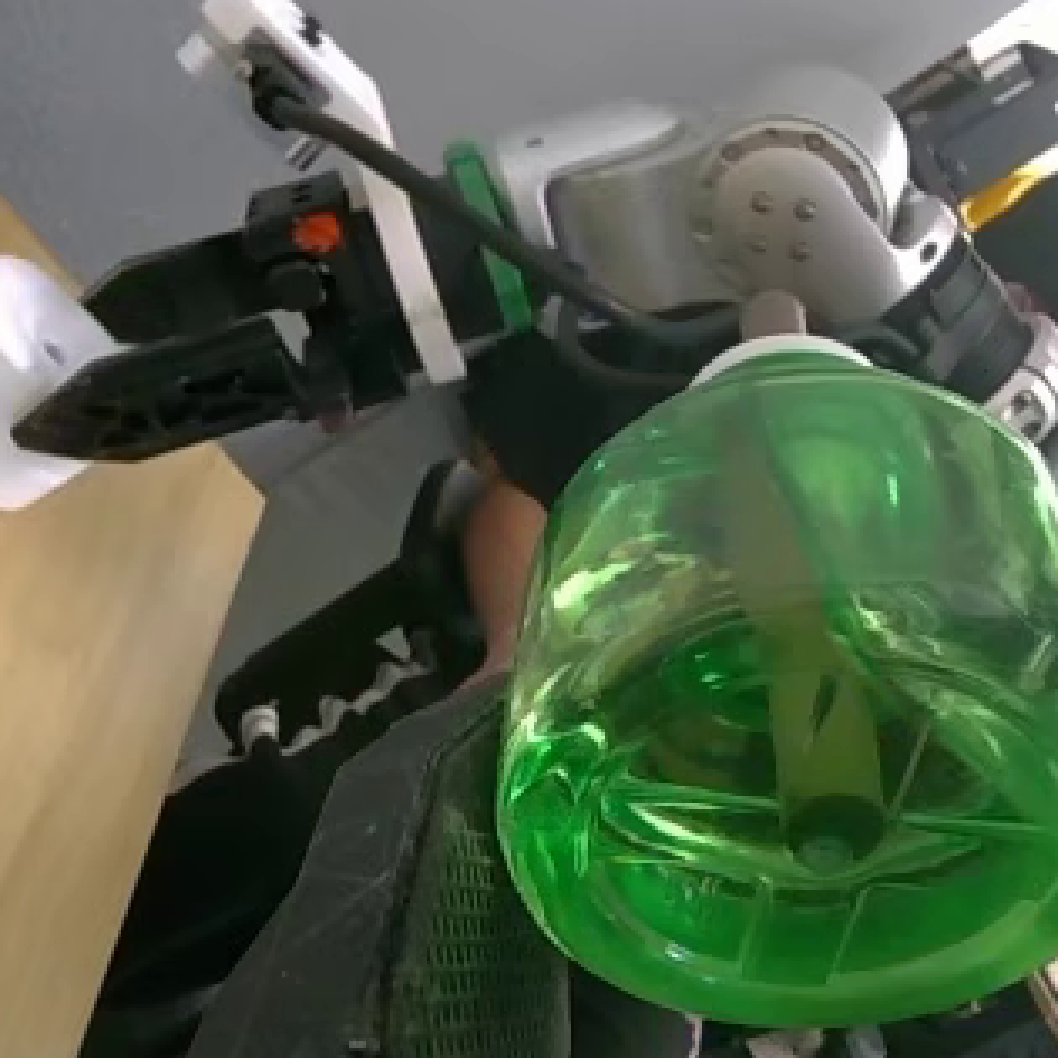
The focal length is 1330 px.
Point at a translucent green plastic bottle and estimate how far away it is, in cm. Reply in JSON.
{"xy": [827, 757], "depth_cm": 8.7}
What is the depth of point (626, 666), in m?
0.083
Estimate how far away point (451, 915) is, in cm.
7.7
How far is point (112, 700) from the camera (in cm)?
36.9
